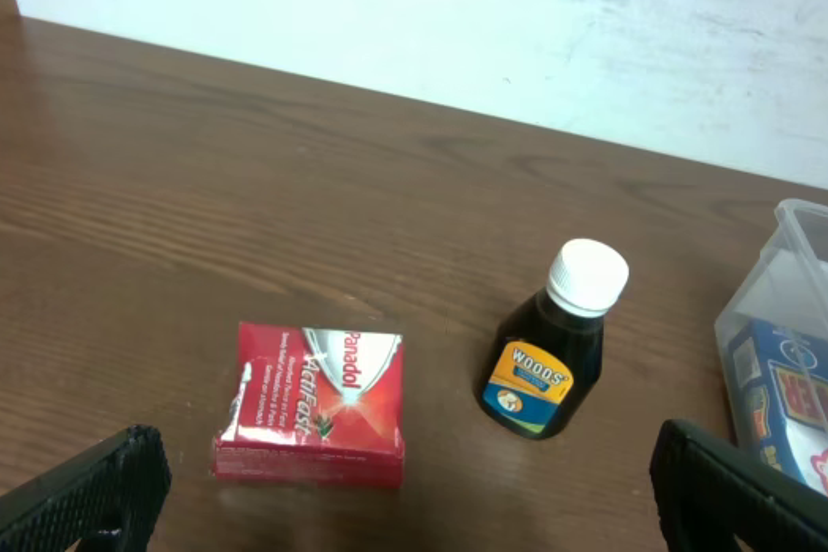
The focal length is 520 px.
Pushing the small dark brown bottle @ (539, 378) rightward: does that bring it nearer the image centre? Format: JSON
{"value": "no"}
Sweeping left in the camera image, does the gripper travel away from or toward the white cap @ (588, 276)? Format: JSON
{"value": "away from"}
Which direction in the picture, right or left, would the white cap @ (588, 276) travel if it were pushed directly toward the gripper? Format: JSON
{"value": "left"}
